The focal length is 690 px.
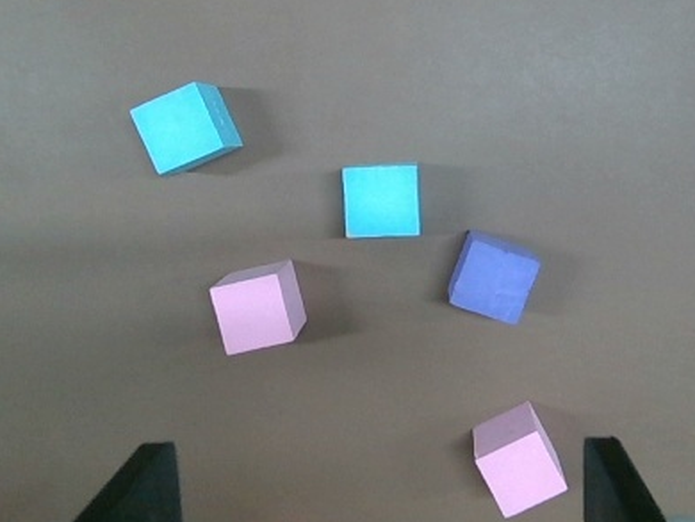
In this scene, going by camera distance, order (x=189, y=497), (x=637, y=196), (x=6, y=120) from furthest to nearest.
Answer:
(x=189, y=497)
(x=6, y=120)
(x=637, y=196)

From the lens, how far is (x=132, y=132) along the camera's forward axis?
644 millimetres

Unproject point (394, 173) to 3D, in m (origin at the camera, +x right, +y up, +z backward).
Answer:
(0.039, 0.072, -0.560)

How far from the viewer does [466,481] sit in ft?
2.177

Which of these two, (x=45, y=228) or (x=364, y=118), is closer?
(x=364, y=118)

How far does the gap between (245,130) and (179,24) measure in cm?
11.1

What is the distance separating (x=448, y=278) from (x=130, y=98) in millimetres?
331

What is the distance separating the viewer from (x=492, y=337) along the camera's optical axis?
24.94 inches

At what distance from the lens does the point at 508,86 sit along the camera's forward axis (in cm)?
58.8

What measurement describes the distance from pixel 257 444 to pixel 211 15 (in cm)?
40.0

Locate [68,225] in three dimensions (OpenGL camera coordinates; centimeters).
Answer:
(-25.5, 3.5, -66.9)

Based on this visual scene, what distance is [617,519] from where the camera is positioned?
123 mm

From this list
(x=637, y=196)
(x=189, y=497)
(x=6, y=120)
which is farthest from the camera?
(x=189, y=497)

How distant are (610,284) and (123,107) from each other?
1.543 feet

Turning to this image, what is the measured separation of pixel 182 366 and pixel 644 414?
43.4 centimetres

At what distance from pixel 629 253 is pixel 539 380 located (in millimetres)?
144

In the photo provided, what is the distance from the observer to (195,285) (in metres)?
0.664

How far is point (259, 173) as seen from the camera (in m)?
0.636

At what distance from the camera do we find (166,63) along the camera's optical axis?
24.73 inches

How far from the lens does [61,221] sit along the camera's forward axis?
0.669m

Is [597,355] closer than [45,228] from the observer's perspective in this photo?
Yes

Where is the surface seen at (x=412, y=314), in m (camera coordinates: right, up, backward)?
(0.061, -0.048, -0.640)

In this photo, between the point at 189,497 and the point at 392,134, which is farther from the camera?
the point at 189,497
